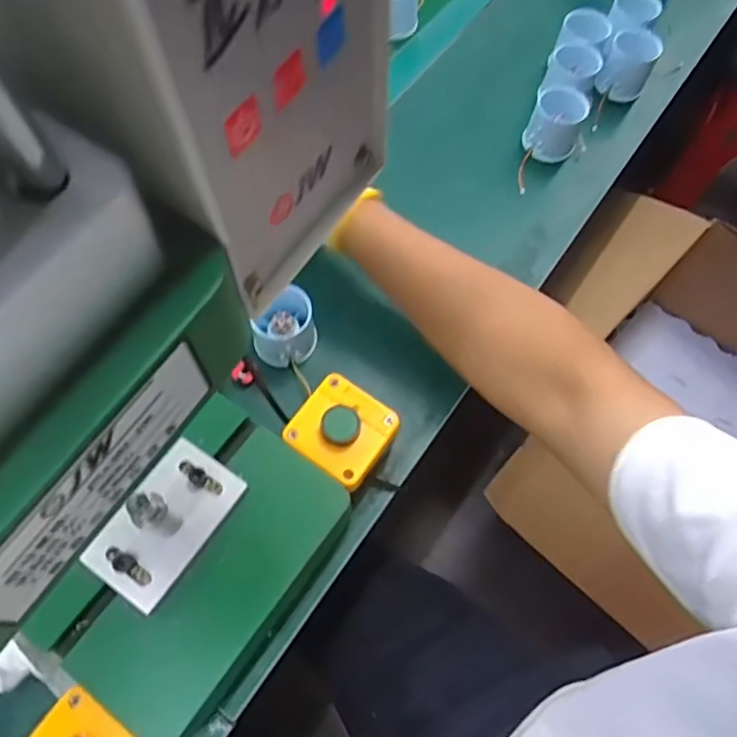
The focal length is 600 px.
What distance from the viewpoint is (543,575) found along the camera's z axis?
3.384ft

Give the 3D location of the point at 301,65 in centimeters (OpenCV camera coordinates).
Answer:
(-1.7, -7.9, 15.5)

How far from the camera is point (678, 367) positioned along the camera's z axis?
1.21 m

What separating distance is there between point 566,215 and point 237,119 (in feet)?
1.68

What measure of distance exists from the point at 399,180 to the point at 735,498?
48.6cm

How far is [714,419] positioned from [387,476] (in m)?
0.96

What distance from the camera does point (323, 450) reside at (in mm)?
431

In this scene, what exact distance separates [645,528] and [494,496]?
607mm

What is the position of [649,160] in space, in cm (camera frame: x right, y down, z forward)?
(64.4, -47.7, 137.0)

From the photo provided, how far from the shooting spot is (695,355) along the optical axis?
46.28 inches

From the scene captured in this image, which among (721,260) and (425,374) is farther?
(721,260)

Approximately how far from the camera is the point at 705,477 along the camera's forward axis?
30.8 cm

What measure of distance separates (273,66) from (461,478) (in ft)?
3.53

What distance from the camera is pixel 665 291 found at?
1.18 meters

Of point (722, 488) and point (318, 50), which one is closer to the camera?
point (318, 50)

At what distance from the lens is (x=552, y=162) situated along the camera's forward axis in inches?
25.24

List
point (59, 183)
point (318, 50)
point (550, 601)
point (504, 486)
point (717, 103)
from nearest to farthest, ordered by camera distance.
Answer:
point (59, 183), point (318, 50), point (504, 486), point (550, 601), point (717, 103)

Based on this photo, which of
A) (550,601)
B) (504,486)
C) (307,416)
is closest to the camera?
(307,416)

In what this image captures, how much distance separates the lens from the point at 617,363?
0.40 metres

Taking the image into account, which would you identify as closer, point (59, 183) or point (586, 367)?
point (59, 183)

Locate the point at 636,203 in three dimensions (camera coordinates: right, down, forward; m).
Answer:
(0.469, -0.288, 1.046)

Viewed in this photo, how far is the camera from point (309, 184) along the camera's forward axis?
0.19 meters

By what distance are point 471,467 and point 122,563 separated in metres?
0.84
